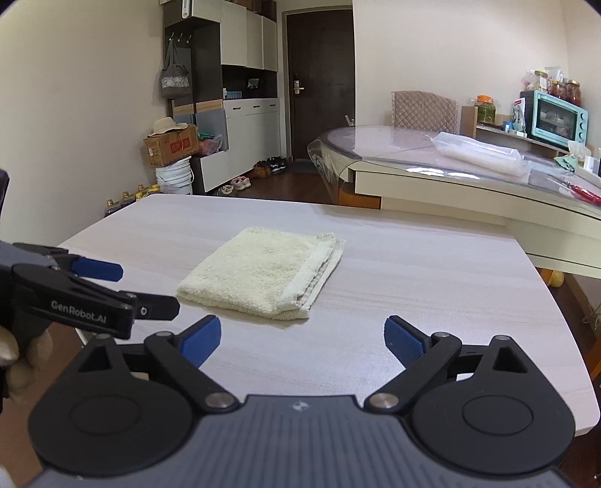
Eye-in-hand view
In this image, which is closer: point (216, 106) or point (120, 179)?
point (120, 179)
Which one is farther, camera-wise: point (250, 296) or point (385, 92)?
point (385, 92)
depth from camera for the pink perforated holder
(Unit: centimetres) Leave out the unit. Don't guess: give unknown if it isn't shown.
unknown
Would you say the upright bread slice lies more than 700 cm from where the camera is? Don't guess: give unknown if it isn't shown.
unknown
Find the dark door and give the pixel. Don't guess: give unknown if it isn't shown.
(319, 86)
